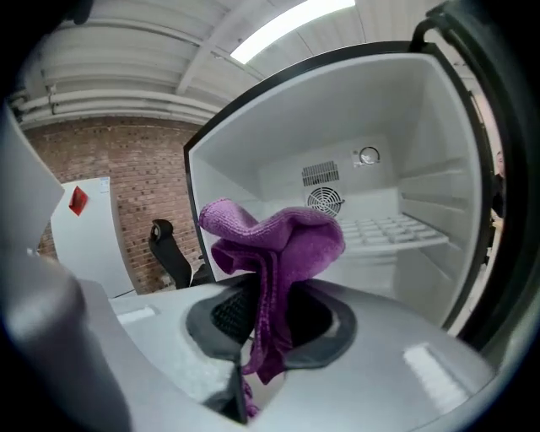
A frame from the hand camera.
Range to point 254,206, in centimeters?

34.4

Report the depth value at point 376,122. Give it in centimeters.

15.9

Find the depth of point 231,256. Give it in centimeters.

10.1

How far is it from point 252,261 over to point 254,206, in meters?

0.255

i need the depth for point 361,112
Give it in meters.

0.138

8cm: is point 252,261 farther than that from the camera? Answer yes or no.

Yes

